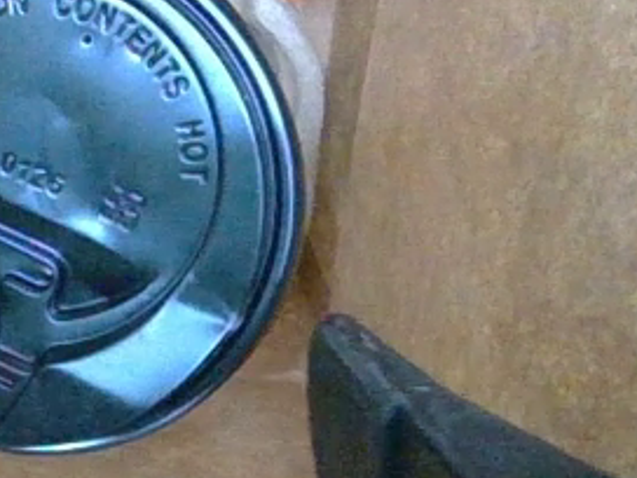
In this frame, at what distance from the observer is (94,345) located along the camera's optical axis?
0.149m

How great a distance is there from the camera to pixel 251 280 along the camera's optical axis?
14.9 centimetres

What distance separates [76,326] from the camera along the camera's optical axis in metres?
0.148

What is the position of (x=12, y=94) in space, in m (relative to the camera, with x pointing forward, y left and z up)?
(0.142, 0.045, 0.021)

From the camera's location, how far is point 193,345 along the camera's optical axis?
0.150 metres

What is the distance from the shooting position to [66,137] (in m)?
0.144

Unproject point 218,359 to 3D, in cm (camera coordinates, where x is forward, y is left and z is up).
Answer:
(15.2, 1.5, -1.8)

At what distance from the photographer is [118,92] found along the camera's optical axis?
0.468ft

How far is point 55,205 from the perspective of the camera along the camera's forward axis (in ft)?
0.477

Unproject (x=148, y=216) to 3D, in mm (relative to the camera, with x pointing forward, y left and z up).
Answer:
(147, 25, 3)

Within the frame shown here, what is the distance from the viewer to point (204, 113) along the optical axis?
0.144 meters

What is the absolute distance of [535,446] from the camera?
0.323 feet
